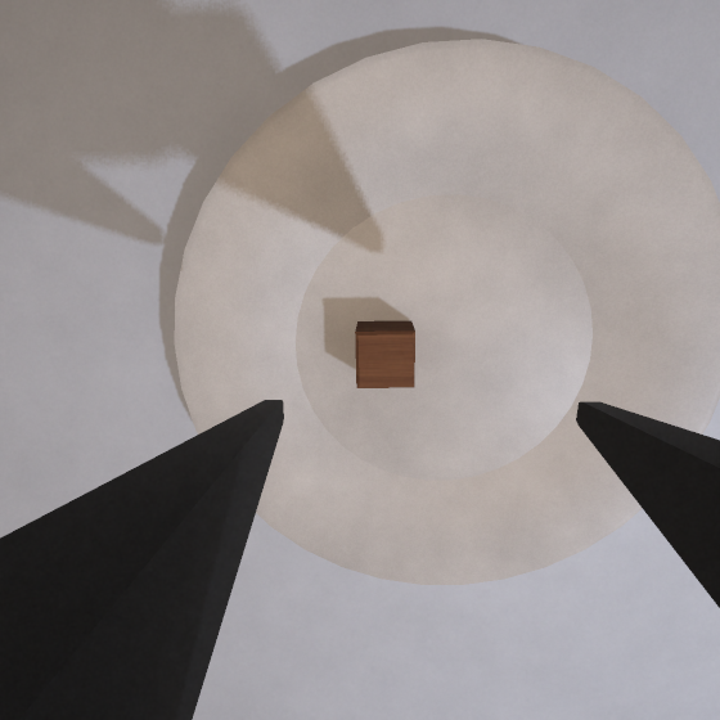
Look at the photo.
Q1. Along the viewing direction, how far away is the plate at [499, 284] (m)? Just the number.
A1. 0.199

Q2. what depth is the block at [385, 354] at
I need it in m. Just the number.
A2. 0.184

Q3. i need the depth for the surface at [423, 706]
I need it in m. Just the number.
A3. 0.279

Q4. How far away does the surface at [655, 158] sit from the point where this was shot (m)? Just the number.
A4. 0.170

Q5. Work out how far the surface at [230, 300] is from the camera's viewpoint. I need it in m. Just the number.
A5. 0.197

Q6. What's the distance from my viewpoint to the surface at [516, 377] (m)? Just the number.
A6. 0.211

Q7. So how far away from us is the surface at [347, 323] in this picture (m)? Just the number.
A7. 0.207

